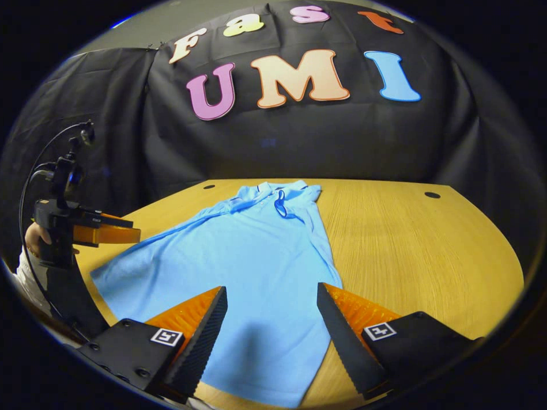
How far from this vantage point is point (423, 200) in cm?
39.7

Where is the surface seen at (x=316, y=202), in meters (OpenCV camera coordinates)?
(0.112, -0.008, 0.475)

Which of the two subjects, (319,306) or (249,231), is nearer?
(319,306)

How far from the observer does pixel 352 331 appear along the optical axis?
6.9 centimetres

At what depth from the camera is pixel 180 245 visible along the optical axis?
33.2 cm

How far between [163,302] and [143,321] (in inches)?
2.00

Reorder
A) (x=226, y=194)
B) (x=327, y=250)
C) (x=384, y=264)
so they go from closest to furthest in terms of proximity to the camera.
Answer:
(x=384, y=264), (x=327, y=250), (x=226, y=194)

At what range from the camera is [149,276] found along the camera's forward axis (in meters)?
0.24

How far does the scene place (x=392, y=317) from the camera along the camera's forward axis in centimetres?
7.4

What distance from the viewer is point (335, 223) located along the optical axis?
360mm

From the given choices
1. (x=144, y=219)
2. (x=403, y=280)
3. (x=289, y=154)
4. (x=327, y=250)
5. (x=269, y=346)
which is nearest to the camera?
(x=269, y=346)

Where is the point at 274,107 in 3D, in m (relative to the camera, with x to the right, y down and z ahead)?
(0.004, -0.433, 0.633)

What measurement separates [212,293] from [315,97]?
0.72 m

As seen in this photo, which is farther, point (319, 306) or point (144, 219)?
point (144, 219)

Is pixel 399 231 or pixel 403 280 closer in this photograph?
pixel 403 280

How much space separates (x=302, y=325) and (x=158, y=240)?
0.36 m

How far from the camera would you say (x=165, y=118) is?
2.644 ft

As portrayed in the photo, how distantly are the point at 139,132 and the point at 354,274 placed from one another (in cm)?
124.2

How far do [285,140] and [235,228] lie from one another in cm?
47.5

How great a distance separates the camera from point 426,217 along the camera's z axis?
0.31 m

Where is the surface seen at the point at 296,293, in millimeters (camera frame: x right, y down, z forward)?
(29, 126, 205)

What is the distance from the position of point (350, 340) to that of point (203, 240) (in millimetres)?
338

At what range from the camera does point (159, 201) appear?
0.68m
